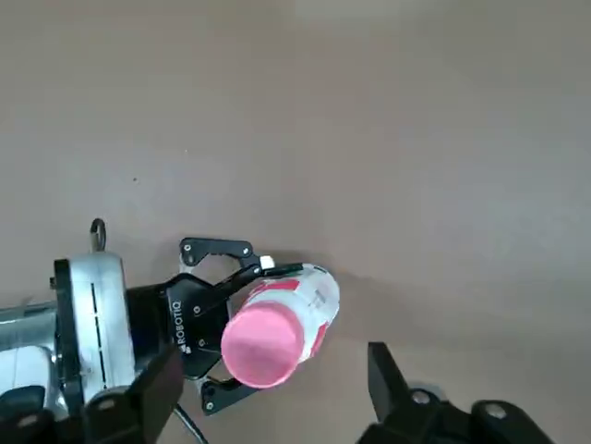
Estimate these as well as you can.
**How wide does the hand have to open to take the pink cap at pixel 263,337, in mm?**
approximately 42 millimetres

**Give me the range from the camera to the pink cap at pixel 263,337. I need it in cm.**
approximately 17.5 centimetres

